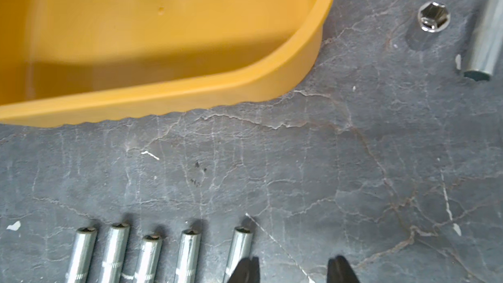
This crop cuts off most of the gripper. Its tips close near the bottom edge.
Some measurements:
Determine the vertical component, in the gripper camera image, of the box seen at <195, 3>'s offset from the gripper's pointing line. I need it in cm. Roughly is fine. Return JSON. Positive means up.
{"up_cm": 7}
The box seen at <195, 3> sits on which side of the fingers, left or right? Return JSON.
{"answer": "left"}
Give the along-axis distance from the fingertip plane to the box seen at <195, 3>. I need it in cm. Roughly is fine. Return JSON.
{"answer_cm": 14}
